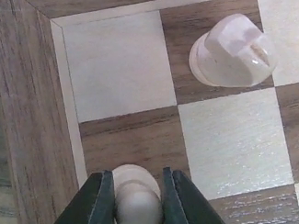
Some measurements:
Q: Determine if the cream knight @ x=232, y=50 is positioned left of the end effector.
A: Nope.
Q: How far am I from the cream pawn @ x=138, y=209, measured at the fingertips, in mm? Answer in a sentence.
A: From the end effector fingertips to the cream pawn @ x=138, y=209 it is 9 millimeters.
